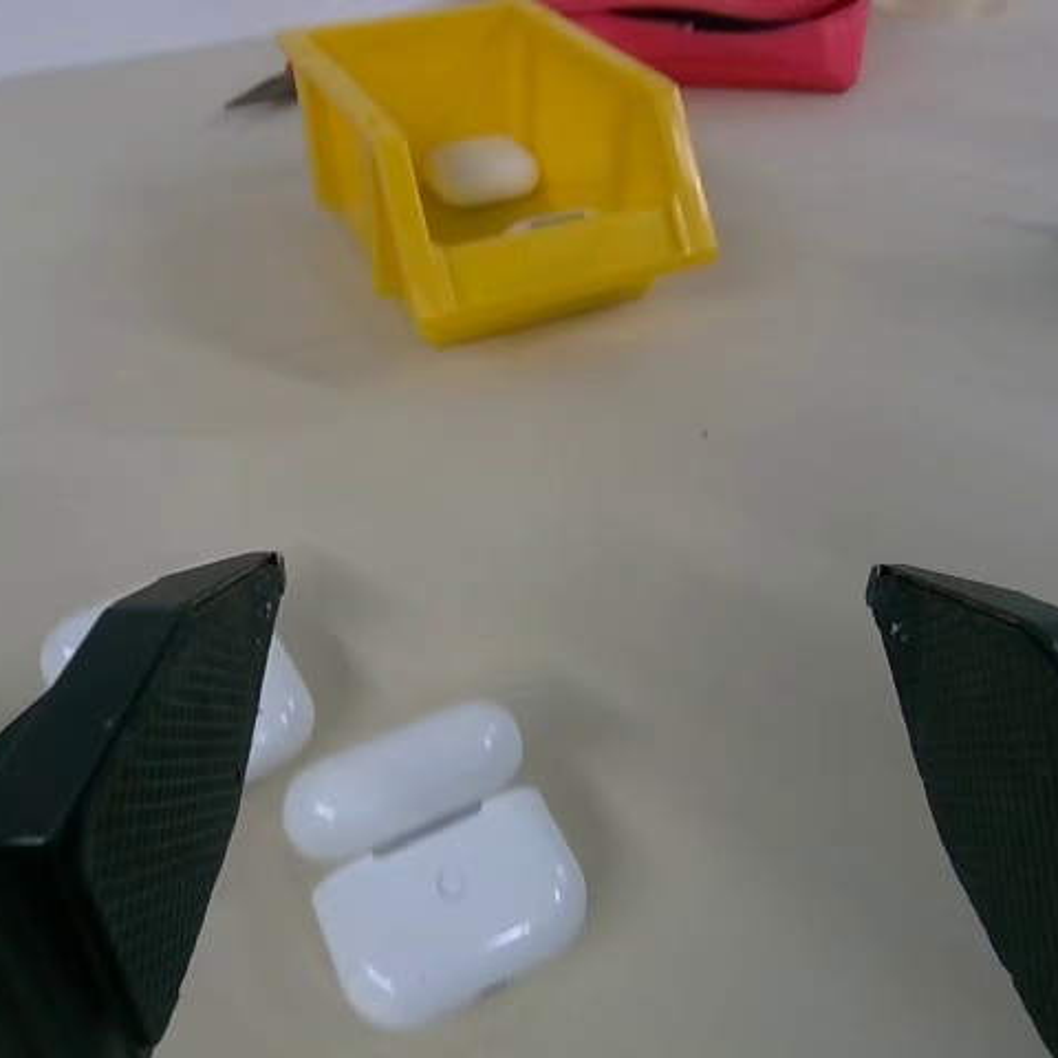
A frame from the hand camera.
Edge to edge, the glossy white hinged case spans 5 cm.
